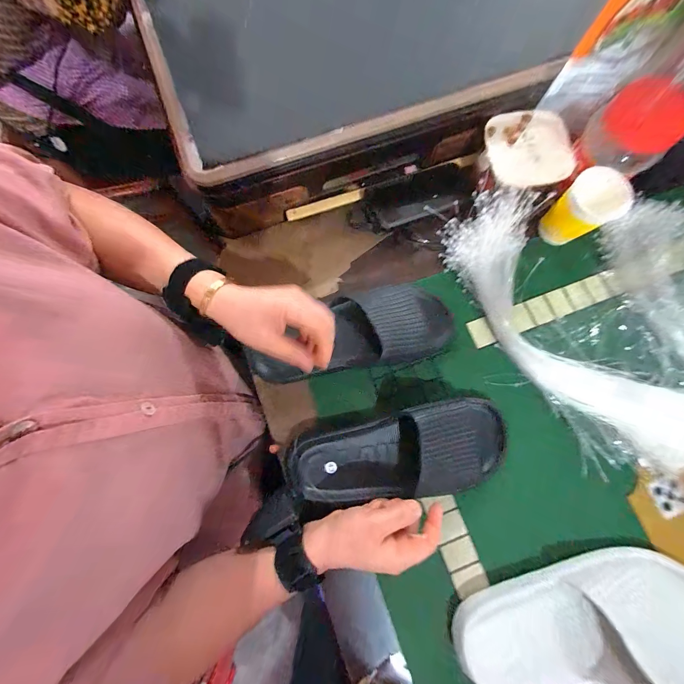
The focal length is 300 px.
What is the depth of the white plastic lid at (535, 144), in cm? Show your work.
Edges: (483, 153), (574, 153)
Physical size ≈ 12.5 cm
Size in the image = 574 − 483 = 91 px
Depth = focal length × physical size ÷ size in the image = 300 × 12.5 ÷ 91 = 41.2 cm
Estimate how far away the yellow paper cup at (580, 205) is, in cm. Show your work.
Edges: (538, 230), (631, 184)
Physical size ≈ 13.9 cm
Size in the image = √((631 − 538)² + (230 − 184)²) = 104 px
Depth = focal length × physical size ÷ size in the image = 300 × 13.9 ÷ 104 = 40.1 cm
